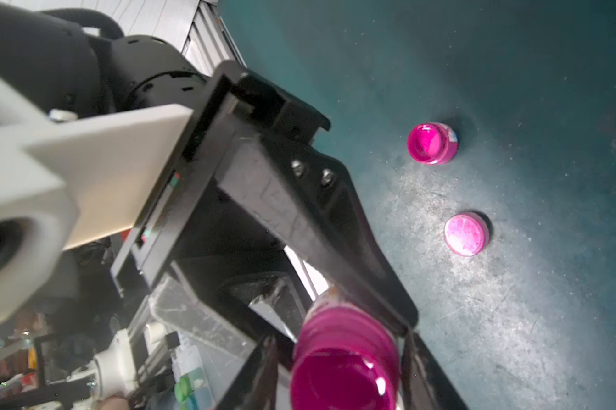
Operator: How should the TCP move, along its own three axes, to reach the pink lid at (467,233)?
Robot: Right 10.9 centimetres, then down 6.6 centimetres, then forward 14.8 centimetres.
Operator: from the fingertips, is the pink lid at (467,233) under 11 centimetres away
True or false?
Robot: False.
